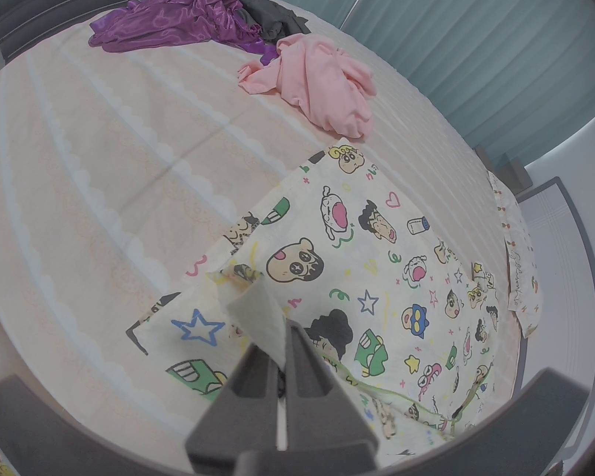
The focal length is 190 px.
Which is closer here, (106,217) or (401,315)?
(106,217)

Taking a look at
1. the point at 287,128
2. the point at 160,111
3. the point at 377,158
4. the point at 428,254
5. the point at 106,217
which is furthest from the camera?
the point at 377,158

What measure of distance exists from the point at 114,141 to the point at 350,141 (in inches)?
11.78

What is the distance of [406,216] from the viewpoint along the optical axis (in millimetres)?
247

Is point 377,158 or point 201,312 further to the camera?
point 377,158

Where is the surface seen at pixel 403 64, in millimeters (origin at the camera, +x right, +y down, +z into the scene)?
(723, -1098, 866)

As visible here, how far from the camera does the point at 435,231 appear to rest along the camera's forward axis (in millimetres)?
289

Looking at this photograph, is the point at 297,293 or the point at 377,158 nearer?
the point at 297,293

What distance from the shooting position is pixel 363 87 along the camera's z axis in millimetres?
268

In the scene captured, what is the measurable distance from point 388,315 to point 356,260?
0.072 meters

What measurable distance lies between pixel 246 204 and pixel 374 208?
154 millimetres

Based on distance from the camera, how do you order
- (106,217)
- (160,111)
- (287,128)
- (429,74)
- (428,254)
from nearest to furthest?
1. (106,217)
2. (160,111)
3. (287,128)
4. (428,254)
5. (429,74)

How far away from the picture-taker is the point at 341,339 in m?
0.153

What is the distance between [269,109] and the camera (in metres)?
0.222

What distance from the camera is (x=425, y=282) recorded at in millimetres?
240

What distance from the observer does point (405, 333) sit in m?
0.198

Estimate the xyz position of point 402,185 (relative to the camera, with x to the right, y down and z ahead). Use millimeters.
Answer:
(171, -81, 285)

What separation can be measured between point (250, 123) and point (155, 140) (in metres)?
0.109

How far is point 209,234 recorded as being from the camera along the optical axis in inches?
5.68

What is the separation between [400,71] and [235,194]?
4.893ft

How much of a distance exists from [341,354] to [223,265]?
0.392ft

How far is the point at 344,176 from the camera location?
0.224m

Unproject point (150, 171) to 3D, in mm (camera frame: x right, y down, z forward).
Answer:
(-131, -58, 135)
